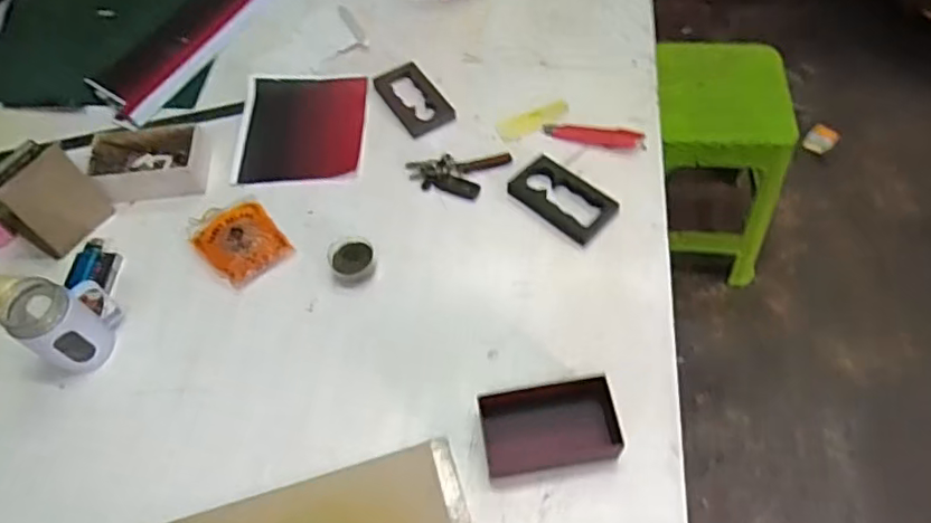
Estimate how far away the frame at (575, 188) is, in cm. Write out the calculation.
Edges: (523, 169), (603, 227)
Actual span ~ 14.6 cm
Apparent span = sqrt((603 - 523)**2 + (227 - 169)**2) = 99 px
Focal length ~ 660 px
Depth = focal length * actual span / apparent span = 660 * 14.6 / 99 = 97.3 cm
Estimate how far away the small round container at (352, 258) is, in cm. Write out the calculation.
Edges: (328, 261), (376, 261)
Actual span ~ 6.6 cm
Apparent span = 376 - 328 = 48 px
Depth = focal length * actual span / apparent span = 660 * 6.6 / 48 = 90.8 cm
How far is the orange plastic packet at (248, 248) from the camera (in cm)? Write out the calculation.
Edges: (214, 210), (263, 274)
Actual span ~ 11.4 cm
Apparent span = sqrt((263 - 214)**2 + (274 - 210)**2) = 81 px
Depth = focal length * actual span / apparent span = 660 * 11.4 / 81 = 92.9 cm
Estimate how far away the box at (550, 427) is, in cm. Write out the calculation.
Edges: (482, 438), (617, 415)
Actual span ~ 15.9 cm
Apparent span = sqrt((617 - 482)**2 + (438 - 415)**2) = 137 px
Depth = focal length * actual span / apparent span = 660 * 15.9 / 137 = 76.6 cm
